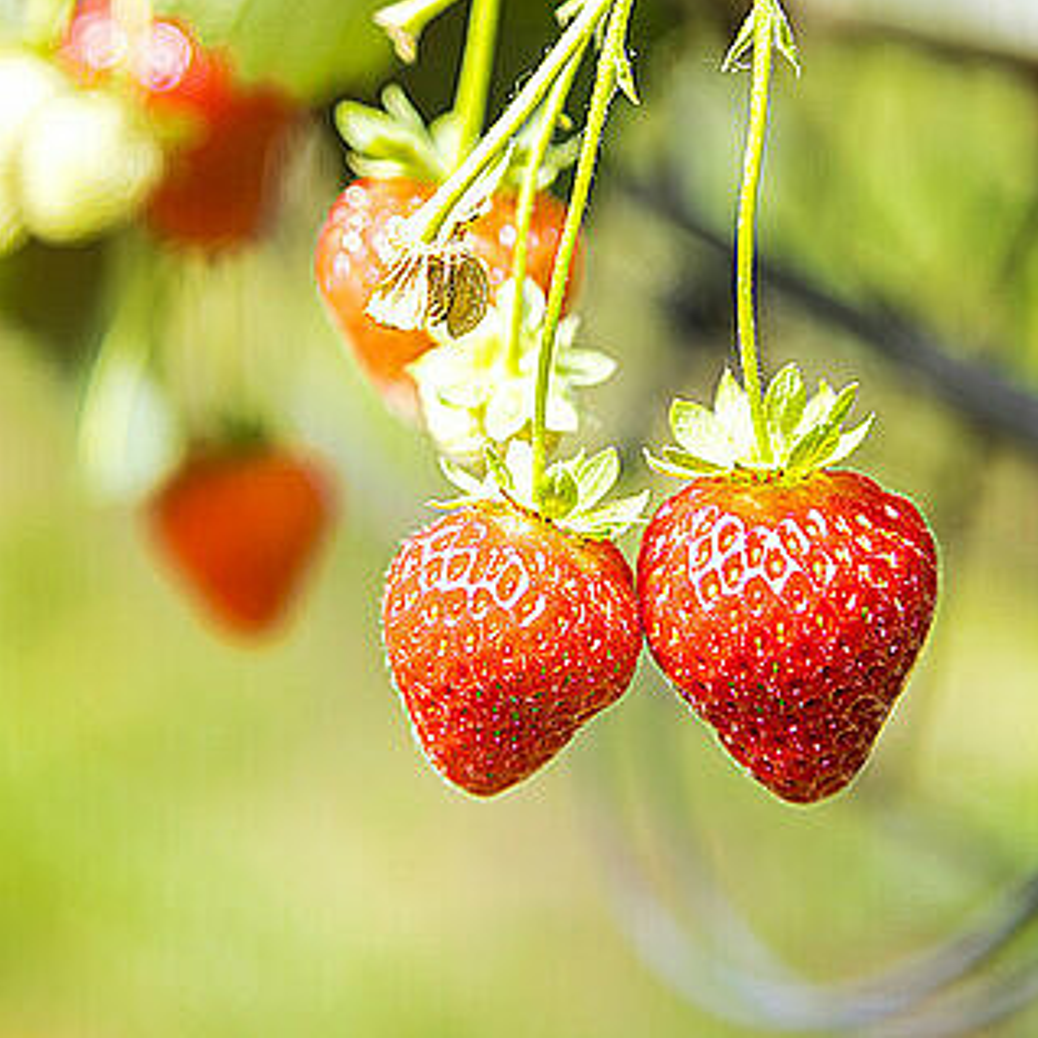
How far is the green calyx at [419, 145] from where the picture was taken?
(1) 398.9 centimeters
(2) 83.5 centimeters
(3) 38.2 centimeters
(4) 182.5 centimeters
(3)
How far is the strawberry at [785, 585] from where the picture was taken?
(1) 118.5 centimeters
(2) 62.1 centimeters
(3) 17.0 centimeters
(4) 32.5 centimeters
(4)
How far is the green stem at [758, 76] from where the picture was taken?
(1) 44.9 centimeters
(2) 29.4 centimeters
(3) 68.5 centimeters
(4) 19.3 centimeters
(2)
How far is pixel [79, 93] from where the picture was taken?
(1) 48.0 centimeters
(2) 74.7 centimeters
(1)
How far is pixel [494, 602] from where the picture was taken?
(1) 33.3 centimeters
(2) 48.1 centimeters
(1)
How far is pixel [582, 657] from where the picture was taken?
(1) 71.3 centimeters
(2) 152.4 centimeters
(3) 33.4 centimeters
(3)
